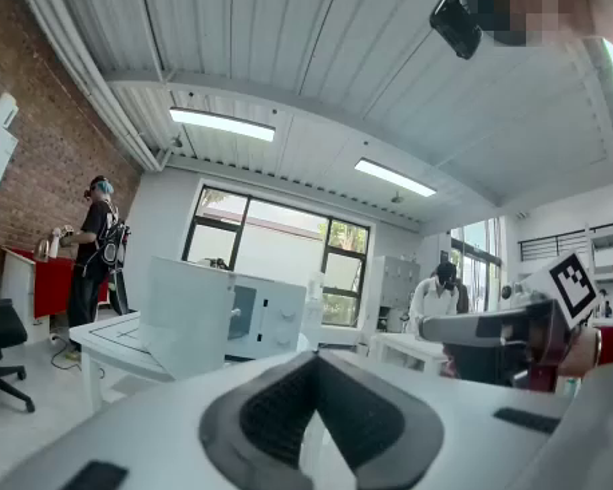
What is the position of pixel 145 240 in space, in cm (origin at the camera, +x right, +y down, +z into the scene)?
(-262.5, -10.2, 282.1)

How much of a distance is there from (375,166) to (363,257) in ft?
7.385

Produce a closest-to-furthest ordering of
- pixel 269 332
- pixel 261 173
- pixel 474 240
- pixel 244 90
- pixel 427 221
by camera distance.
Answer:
1. pixel 269 332
2. pixel 244 90
3. pixel 261 173
4. pixel 427 221
5. pixel 474 240

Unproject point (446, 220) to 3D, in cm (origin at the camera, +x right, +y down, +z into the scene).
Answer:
(277.1, -52.0, 352.4)

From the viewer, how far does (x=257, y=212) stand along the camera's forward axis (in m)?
3.672

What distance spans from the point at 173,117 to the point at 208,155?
1353mm

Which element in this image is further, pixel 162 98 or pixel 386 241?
pixel 386 241

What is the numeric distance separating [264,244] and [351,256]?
1.719 meters

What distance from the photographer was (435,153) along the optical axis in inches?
83.27

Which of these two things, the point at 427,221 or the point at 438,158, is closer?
the point at 438,158

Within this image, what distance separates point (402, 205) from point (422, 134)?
1920mm

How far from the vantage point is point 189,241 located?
3215mm

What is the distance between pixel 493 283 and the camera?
5.273m

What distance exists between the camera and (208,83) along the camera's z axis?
156.7 cm

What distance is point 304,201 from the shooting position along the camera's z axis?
3729mm

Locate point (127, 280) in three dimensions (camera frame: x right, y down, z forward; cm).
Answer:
(-290.4, 54.1, 265.7)

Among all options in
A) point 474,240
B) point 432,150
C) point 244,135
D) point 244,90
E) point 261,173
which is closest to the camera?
point 244,90

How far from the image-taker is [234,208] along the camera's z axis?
356.5cm

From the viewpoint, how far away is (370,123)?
194.7 cm

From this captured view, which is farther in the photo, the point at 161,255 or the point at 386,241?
the point at 386,241

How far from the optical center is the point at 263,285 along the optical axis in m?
0.553

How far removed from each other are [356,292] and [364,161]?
2.617 metres

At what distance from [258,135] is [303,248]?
7.224 ft
